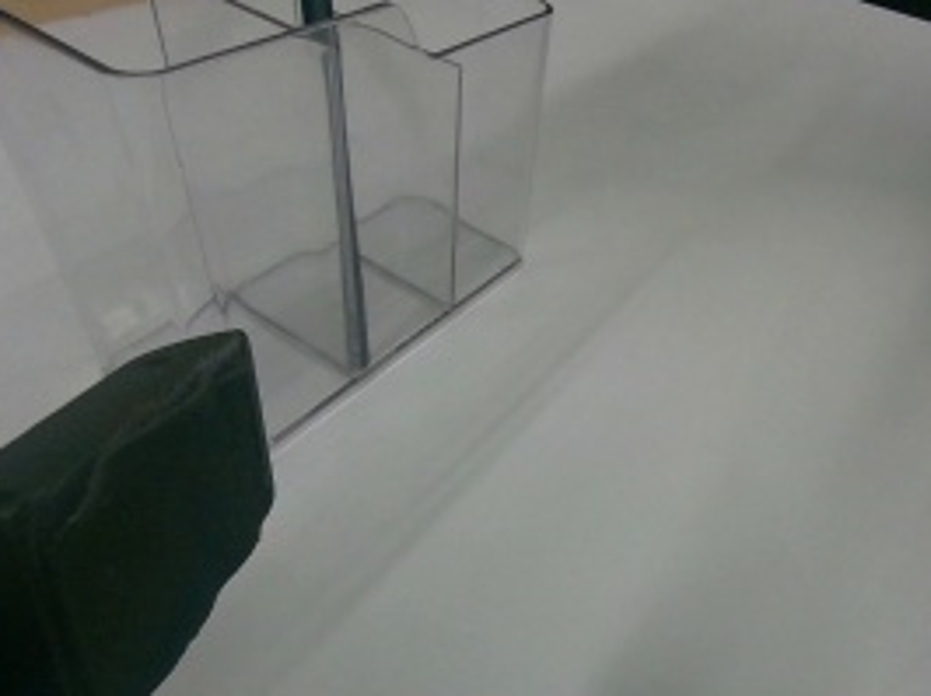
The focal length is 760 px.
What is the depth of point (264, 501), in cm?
8.1
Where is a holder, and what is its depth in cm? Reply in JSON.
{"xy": [274, 166], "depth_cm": 15.5}
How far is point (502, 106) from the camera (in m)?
0.214
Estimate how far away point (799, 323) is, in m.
0.268
